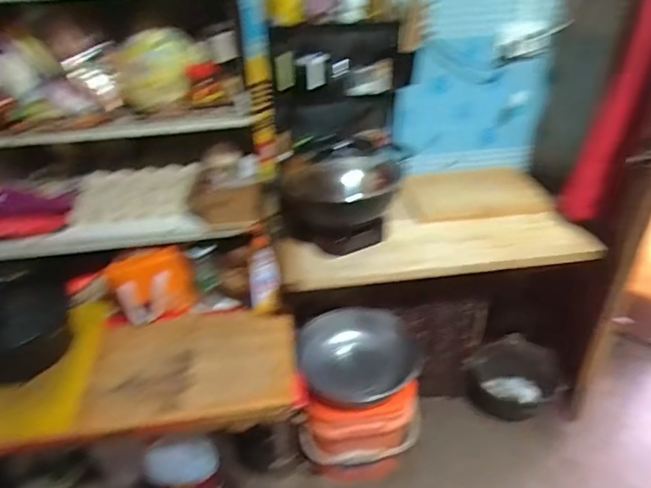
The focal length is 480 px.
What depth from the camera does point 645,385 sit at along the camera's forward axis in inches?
79.40

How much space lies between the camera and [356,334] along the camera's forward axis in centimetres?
161.6

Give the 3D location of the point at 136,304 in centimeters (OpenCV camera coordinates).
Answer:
(-62.9, 20.1, 158.8)

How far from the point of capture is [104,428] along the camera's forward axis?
1364mm

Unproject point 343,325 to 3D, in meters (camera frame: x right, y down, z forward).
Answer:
(0.063, 0.277, 1.636)

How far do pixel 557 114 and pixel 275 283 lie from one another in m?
1.264

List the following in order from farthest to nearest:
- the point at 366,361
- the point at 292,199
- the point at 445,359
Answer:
the point at 445,359 → the point at 366,361 → the point at 292,199

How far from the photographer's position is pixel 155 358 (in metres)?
1.493

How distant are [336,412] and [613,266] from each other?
0.932m

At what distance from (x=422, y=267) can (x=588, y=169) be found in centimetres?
60.6

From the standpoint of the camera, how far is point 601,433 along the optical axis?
1693 mm

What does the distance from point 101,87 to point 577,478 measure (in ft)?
6.296

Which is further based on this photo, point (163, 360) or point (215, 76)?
point (163, 360)

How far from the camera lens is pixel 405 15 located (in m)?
1.491

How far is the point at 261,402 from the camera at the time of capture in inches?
52.35

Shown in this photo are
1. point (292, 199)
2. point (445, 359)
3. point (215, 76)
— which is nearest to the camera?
point (215, 76)

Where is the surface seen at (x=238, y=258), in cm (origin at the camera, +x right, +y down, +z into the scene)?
(-29.6, 5.0, 163.1)

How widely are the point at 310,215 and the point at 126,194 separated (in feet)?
2.036

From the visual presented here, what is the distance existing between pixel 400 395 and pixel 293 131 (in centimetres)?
92.9

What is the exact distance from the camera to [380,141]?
65.15 inches

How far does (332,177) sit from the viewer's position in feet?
4.540

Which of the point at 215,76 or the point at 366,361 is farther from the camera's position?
the point at 366,361
